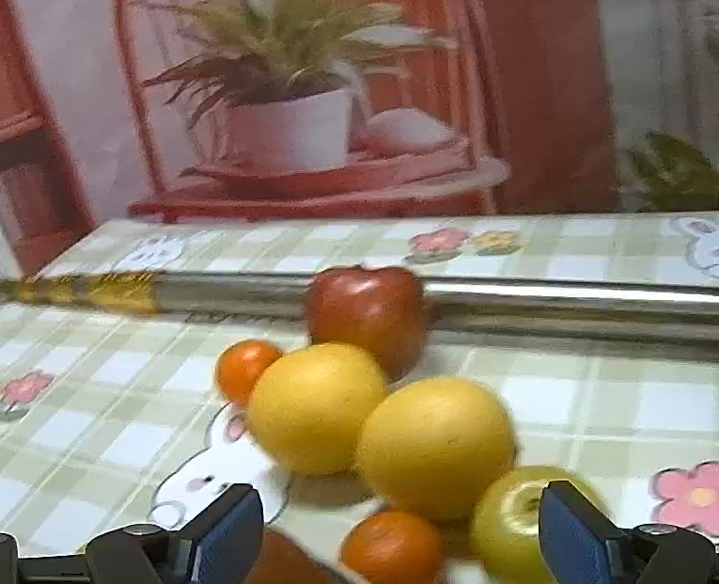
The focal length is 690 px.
### How much farther from the viewer is the point at 398,193 than the point at 498,300?
A: 22.1 in
B: 15.2 in
C: 32.1 in
B: 15.2 in

### In the actual world, the point at 491,502 is how far from the point at 514,366?
A: 1.2 in
B: 5.1 in
C: 2.4 in
D: 0.5 in
B: 5.1 in

### What's the camera depth reading for the green-yellow fruit seen at 519,544?
A: 39.0 in
B: 8.1 in
C: 13.7 in
D: 23.1 in
B: 8.1 in

### Estimate how far from the lens the point at 491,502 is.
A: 14.4 in
B: 23.8 in
C: 8.7 in
D: 39.4 in
C: 8.7 in

### Would you say the point at 282,449 or the point at 614,32 is farther from the camera?
A: the point at 614,32
B: the point at 282,449
A: the point at 614,32

